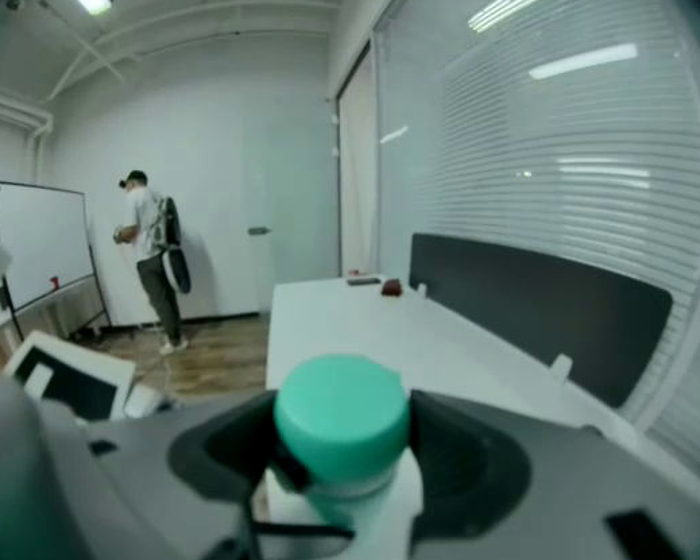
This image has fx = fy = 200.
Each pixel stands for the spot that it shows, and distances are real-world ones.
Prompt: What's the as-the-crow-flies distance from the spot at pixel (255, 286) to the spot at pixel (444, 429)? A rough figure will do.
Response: around 2.4 meters

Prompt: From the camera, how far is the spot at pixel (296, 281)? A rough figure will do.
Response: around 2.1 meters

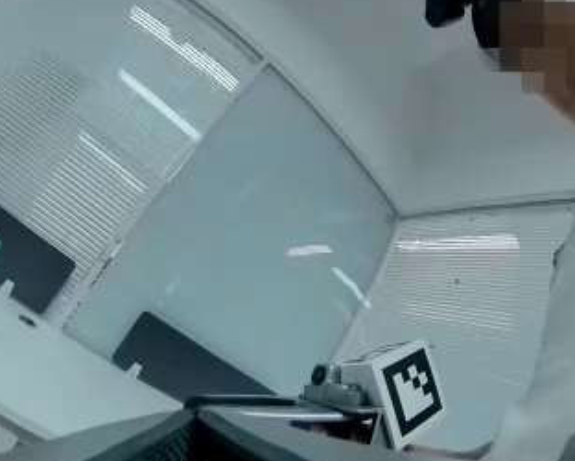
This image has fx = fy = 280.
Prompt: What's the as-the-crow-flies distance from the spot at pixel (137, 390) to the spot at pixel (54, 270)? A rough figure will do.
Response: around 0.5 meters

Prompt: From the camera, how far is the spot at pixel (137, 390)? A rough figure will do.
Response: around 0.8 meters

